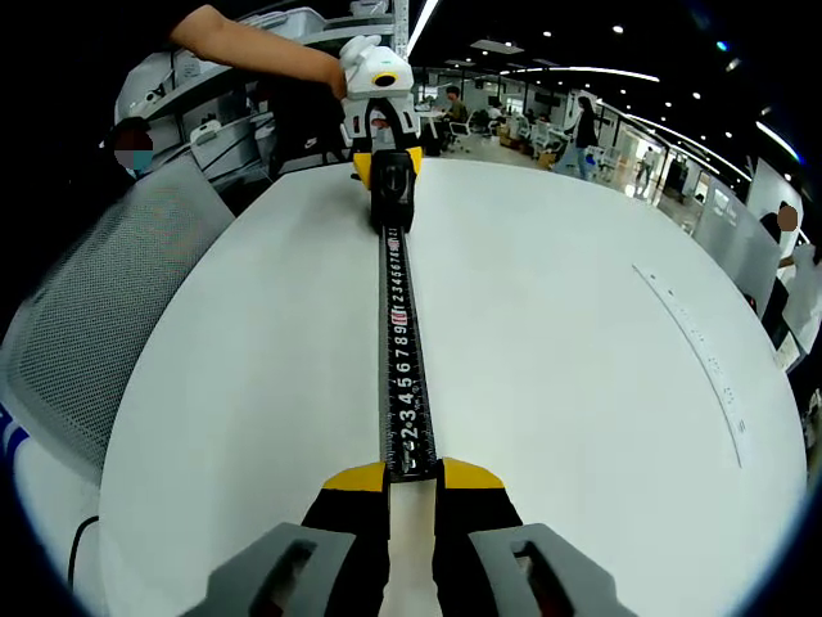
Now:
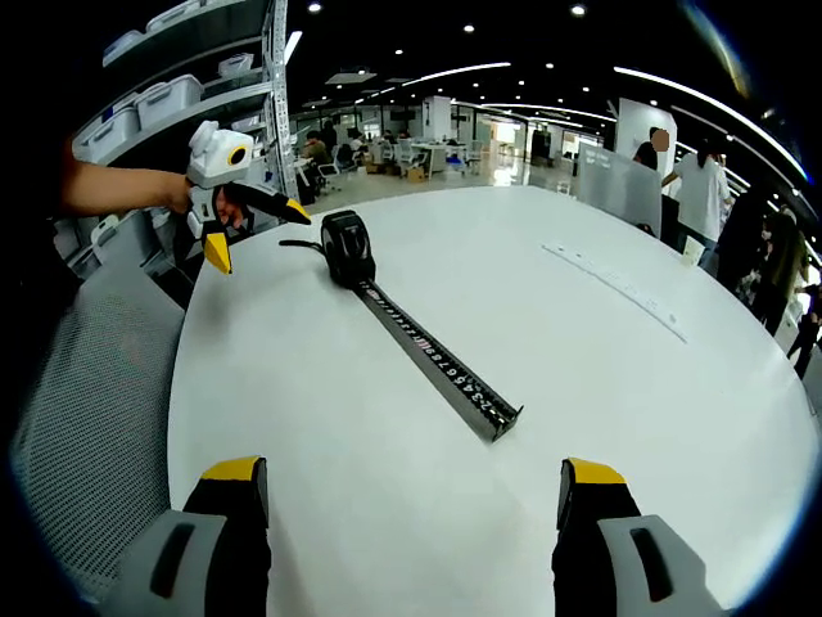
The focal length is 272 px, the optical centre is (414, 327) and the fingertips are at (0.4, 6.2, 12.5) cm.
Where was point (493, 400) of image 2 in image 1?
[423, 431]
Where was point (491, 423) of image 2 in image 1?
[394, 458]
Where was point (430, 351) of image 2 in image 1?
[400, 330]
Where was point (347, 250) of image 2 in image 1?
[383, 188]
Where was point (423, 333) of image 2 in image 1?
[410, 305]
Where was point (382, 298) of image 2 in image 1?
[399, 251]
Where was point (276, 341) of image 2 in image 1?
[282, 267]
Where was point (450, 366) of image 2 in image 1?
[406, 359]
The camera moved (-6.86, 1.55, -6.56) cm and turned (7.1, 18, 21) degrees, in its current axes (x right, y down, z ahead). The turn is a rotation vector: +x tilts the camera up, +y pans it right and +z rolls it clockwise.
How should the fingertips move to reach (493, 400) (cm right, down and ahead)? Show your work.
Same point in image 1: (423, 431)
Lens distortion: small
With the camera's turn undone = (423, 431) rotated by (-7.1, -18, -21) degrees = (382, 479)
Parallax in x = 382 - 493 = -111 px
Pixels from centre = 382 - 414 = -32 px
Depth = (focal length · move right - pixels from centre · move ahead) / parallax = (272 · (-6.86) - (-32) · (-6.56)) / (-111) = (-1865.92 - 209.92) / (-111) = -2075.84 / (-111) = 18.7 cm
Right of the camera ≈ 5.7 cm
Down from the camera ≈ 5.3 cm
From the fingertips = (right, down, depth) - fingertips = (5.7, 5.3, 18.7) - (0.4, 6.2, 12.5) = (5.3, -0.9, 6.2) cm
Between the fingers? no
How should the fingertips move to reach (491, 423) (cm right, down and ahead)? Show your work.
Same point in image 1: (394, 458)
Lens distortion: small
With the camera's turn undone = (394, 458) rotated by (-7.1, -18, -21) degrees = (363, 524)
Parallax in x = 363 - 491 = -128 px
Pixels from centre = 363 - 414 = -51 px
Depth = (focal length · move right - pixels from centre · move ahead) / parallax = (272 · (-6.86) - (-51) · (-6.56)) / (-128) = (-1865.92 - 334.56) / (-128) = -2200.48 / (-128) = 17.2 cm
Right of the camera ≈ 5.2 cm
Down from the camera ≈ 6.5 cm
From the fingertips = (right, down, depth) - fingertips = (5.2, 6.5, 17.2) - (0.4, 6.2, 12.5) = (4.8, 0.3, 4.7) cm
Between the fingers? no
